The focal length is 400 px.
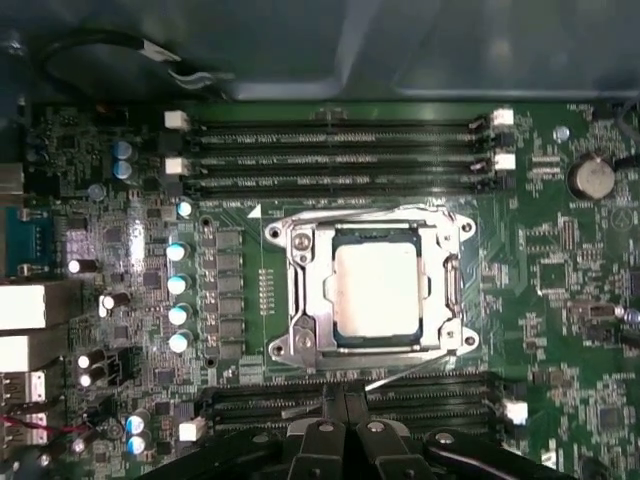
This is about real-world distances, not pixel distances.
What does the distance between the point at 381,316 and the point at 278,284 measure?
51mm

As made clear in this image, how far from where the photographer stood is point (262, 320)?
19.0 cm

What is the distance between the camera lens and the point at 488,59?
6.25 inches

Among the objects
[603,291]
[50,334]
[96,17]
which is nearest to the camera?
[96,17]

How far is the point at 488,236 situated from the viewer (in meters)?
0.20

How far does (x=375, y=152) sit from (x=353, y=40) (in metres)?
0.06

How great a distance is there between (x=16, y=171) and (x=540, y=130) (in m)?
0.24

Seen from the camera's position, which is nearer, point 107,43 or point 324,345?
point 107,43

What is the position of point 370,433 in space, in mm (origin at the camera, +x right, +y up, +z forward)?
(14, -50, 105)

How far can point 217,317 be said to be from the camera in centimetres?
18.8

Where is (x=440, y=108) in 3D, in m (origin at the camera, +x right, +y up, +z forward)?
(0.060, 0.068, 0.196)

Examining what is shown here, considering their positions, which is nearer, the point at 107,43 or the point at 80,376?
the point at 107,43

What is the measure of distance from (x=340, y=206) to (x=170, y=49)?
0.318ft

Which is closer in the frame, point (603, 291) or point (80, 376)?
point (80, 376)

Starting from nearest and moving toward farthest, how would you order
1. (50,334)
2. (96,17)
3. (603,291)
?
1. (96,17)
2. (50,334)
3. (603,291)

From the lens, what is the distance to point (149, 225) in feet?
0.61

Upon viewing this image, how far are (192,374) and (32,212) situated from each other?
4.11 inches

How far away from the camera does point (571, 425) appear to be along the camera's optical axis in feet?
0.66

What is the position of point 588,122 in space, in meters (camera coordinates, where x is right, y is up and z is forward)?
(0.140, 0.064, 0.204)

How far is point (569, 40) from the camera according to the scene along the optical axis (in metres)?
0.14

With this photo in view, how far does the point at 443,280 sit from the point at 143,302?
0.469ft

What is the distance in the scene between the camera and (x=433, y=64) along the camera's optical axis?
16.2 cm

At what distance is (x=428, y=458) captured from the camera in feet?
0.34
